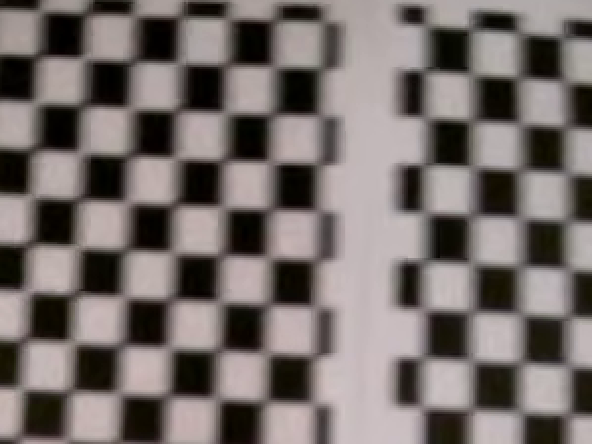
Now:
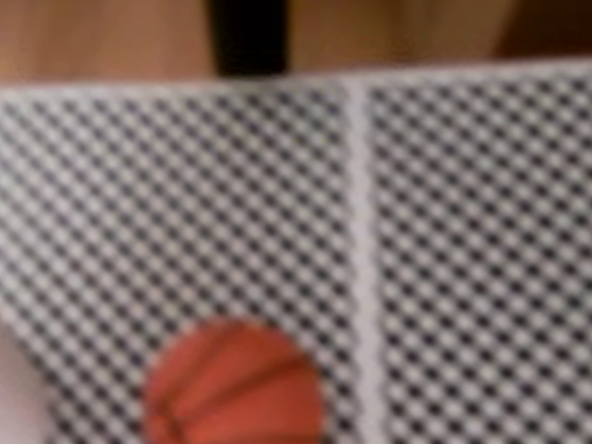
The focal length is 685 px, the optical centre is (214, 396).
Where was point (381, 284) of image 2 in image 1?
out of view
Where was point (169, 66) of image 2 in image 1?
out of view
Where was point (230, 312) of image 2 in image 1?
out of view
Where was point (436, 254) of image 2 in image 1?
out of view
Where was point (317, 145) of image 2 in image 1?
out of view
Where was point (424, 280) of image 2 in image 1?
out of view
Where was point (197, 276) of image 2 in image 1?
out of view
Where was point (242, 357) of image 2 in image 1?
out of view
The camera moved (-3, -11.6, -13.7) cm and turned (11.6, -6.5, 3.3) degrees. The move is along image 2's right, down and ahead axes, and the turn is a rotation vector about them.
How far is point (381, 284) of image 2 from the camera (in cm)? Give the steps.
Same point in image 1: out of view, so can't triangulate
Depth by eye ≈ 26.1 cm
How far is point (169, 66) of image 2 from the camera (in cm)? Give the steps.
Same point in image 1: out of view, so can't triangulate
Depth by eye ≈ 83.7 cm
